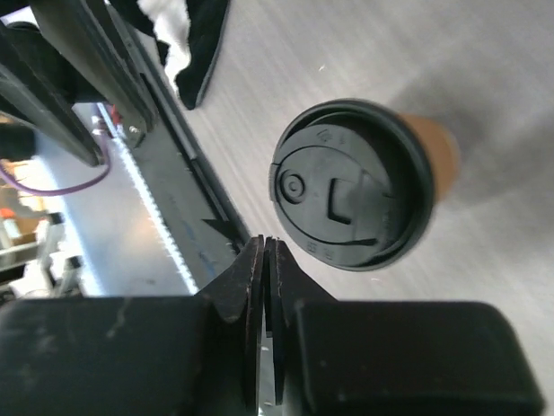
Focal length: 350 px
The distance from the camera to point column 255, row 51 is thirty-two centimetres.
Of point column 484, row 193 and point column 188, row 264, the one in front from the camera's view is point column 484, row 193.
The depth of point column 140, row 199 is fifty-three centimetres.
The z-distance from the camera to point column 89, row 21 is twelve centimetres.
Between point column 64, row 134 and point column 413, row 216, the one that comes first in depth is point column 64, row 134.
